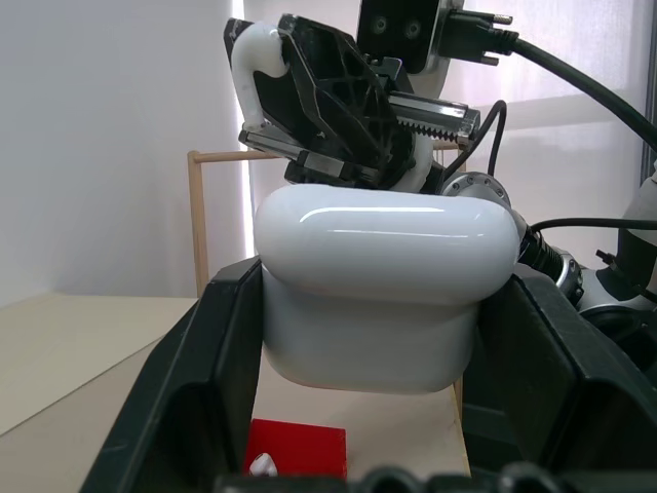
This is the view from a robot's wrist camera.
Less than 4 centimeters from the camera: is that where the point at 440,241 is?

nope

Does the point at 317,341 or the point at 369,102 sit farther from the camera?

the point at 369,102

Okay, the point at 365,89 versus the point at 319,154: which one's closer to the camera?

the point at 365,89

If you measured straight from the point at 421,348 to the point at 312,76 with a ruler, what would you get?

7.5 centimeters

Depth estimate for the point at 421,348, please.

9.0 centimeters

